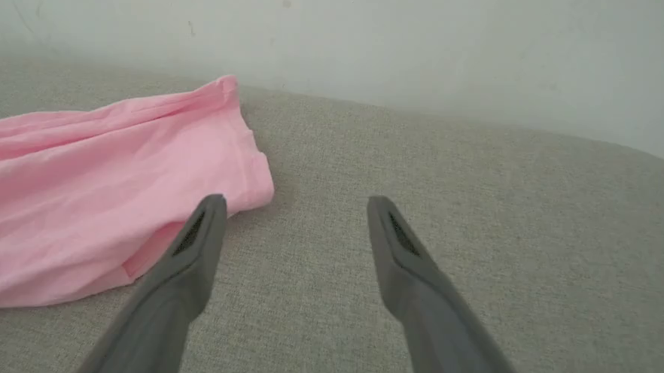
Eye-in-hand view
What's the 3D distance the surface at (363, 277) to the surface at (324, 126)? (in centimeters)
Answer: 15.2 cm
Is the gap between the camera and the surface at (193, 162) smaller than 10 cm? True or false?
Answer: false
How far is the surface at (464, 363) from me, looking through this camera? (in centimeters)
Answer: 6.4 cm
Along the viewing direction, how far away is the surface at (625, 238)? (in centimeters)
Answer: 26.6 cm
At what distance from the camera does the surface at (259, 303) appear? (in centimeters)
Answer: 19.6 cm
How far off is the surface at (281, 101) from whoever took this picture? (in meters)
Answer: 0.351 m
